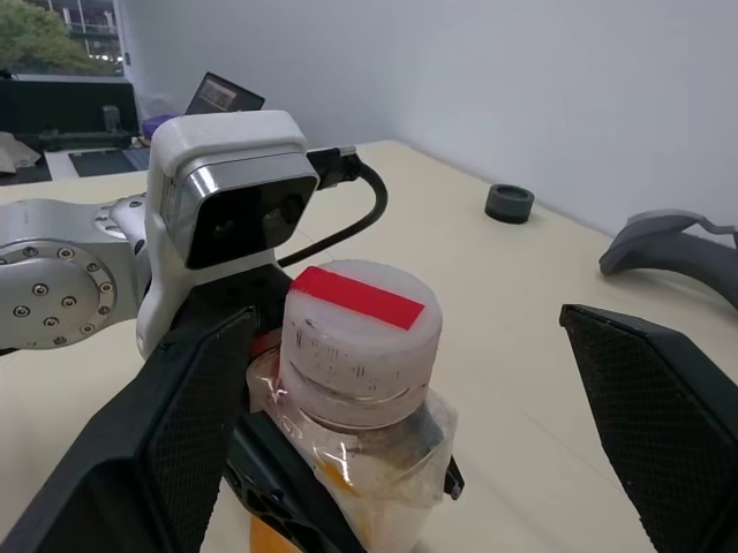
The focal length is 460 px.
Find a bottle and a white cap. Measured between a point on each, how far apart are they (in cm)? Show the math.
Bottle: pixel (344, 391), depth ~ 11.1 cm
White cap: pixel (354, 369), depth ~ 10.8 cm
Gap in the image plane ~ 0.7 cm
Depth gap = 11.1 - 10.8 = 0.3 cm
Straight-line distance = sqrt(gap in the image plane**2 + depth gap**2) = sqrt(0.7**2 + 0.3**2) = 0.8 cm
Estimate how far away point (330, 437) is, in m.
0.120
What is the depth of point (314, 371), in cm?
11.2
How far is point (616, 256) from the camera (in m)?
0.500
